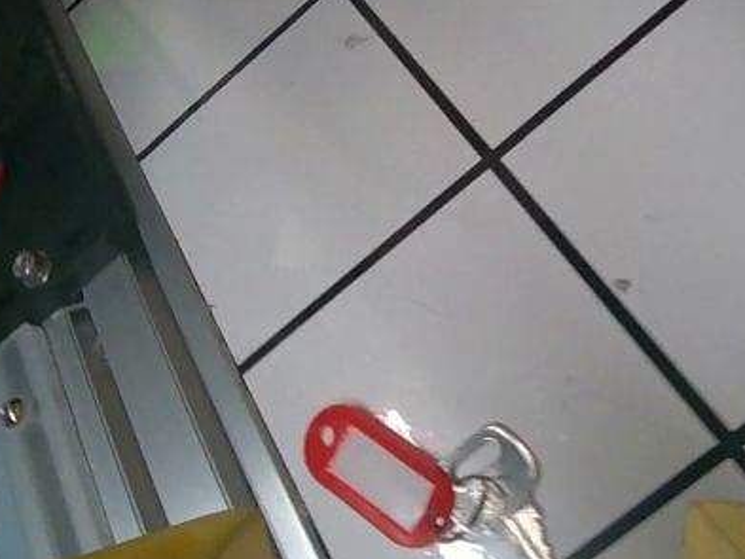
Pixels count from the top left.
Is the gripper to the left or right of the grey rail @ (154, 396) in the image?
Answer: right
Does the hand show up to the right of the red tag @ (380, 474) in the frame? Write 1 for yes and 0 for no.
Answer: 1
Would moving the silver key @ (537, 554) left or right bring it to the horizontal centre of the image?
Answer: left
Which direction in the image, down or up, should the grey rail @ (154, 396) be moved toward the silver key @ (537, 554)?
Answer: down
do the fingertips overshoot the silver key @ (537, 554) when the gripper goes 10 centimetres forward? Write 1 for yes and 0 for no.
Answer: 1
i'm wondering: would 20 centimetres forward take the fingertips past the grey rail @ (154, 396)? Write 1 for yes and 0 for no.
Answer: 1
